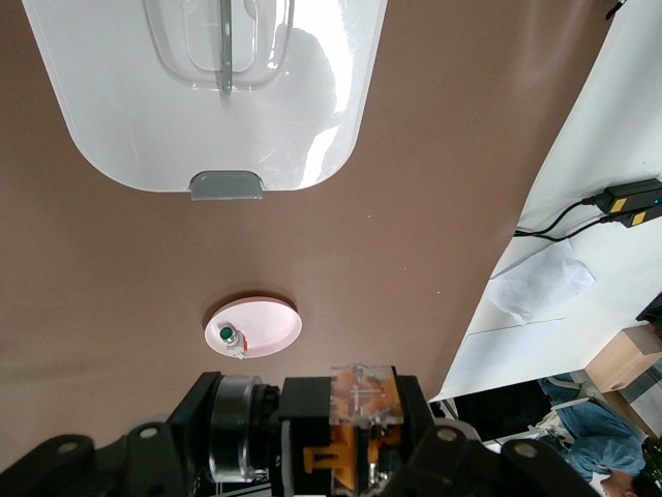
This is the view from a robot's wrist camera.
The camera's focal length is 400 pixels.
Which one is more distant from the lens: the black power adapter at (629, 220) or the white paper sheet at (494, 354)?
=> white paper sheet
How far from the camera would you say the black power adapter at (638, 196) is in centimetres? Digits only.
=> 73.3
